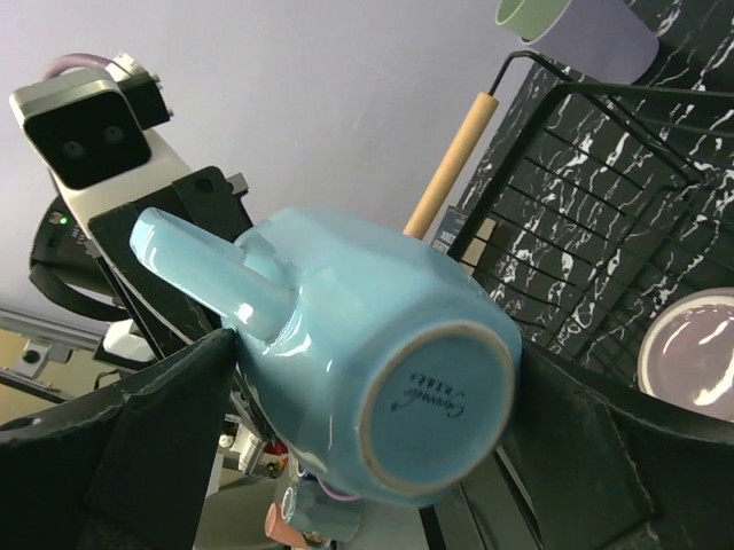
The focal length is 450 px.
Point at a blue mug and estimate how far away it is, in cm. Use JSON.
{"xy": [383, 372], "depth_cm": 9.7}
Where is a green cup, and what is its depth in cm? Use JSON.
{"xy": [529, 17], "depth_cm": 43.9}
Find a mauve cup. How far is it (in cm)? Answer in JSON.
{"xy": [598, 37], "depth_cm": 44.6}
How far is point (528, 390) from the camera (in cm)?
11.8
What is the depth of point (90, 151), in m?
0.200
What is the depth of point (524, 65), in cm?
72.7
